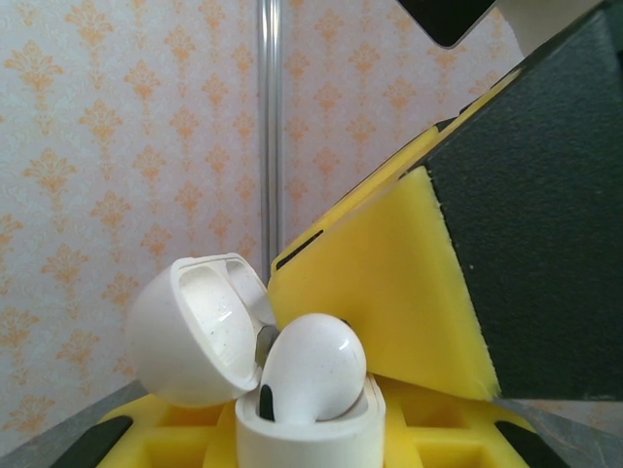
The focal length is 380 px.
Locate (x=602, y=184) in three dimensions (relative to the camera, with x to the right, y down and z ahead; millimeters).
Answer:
(40, -7, 51)

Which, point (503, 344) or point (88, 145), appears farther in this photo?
point (88, 145)

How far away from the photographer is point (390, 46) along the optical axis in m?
0.642

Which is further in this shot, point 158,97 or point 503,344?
point 158,97

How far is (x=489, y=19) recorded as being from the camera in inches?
21.97

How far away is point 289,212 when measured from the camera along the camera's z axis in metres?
0.829

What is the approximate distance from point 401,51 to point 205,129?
360 millimetres

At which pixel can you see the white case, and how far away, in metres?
(307, 433), 0.048 metres

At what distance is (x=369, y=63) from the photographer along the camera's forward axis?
26.31 inches

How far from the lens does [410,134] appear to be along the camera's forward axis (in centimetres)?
65.5

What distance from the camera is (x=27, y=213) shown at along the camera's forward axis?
1.523 ft

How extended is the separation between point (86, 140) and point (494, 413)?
57.4cm

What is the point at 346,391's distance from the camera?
52 millimetres

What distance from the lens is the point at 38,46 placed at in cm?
44.8

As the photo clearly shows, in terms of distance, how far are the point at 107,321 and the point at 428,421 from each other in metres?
0.607

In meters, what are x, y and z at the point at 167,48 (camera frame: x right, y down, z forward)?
(-0.215, -0.289, 0.590)

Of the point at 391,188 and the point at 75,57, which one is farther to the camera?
the point at 75,57

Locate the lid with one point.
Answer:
(196, 332)

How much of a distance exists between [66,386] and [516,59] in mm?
794
